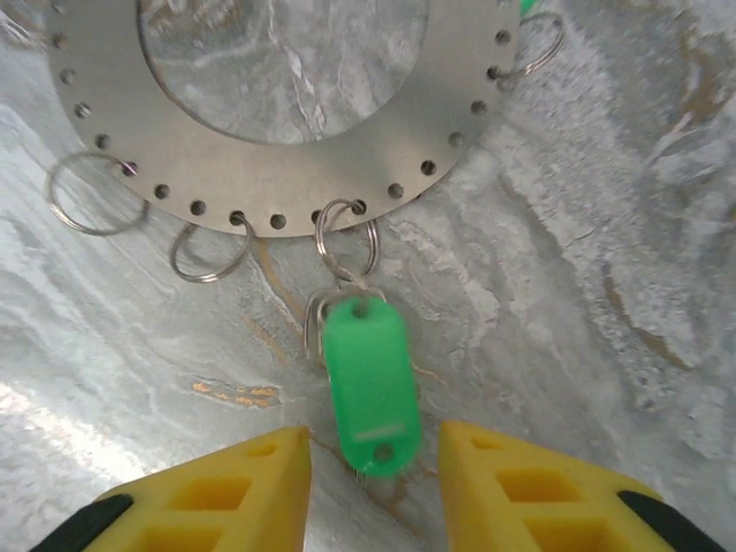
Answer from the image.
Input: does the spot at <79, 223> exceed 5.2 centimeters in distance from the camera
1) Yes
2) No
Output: 1
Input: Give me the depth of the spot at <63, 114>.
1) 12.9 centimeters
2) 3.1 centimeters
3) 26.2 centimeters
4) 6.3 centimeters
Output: 1
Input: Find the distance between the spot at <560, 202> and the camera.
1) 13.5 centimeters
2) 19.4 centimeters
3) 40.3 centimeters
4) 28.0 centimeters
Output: 1
